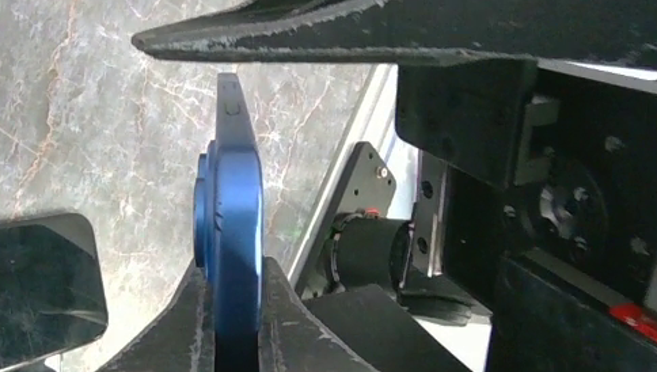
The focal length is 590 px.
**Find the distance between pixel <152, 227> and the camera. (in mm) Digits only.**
352

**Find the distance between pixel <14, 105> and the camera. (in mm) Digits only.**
281

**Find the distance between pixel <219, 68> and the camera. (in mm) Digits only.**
400

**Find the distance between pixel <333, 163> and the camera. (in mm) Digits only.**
508

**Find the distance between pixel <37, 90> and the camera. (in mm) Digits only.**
291

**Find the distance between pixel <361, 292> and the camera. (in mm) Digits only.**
207

